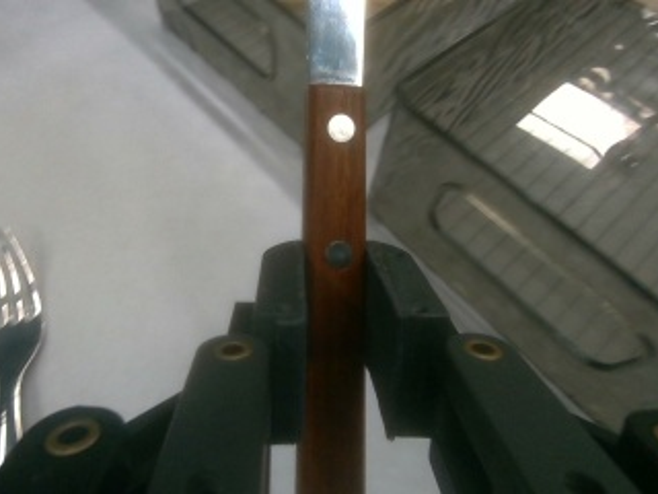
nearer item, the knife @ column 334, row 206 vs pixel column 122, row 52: knife @ column 334, row 206
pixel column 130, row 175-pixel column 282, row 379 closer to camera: pixel column 282, row 379
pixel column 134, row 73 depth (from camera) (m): 0.256
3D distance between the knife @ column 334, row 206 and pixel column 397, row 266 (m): 0.017
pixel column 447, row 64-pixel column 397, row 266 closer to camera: pixel column 397, row 266
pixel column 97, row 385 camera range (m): 0.178
